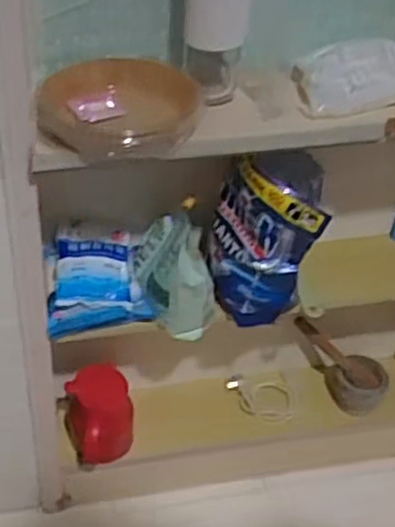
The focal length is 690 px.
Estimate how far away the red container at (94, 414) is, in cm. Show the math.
Edges: (99, 362), (101, 464)
True size ≈ 18.3 cm
Size in the image = √((101 - 99)² + (464 - 362)²) = 102 px
Distance = focal length × true size / size in the image = 690 × 18.3 / 102 = 123.8 cm
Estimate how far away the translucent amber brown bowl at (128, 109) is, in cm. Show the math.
Edges: (36, 114), (201, 100)
True size ≈ 20.8 cm
Size in the image = √((201 - 36)² + (114 - 100)²) = 166 px
Distance = focal length × true size / size in the image = 690 × 20.8 / 166 = 86.5 cm
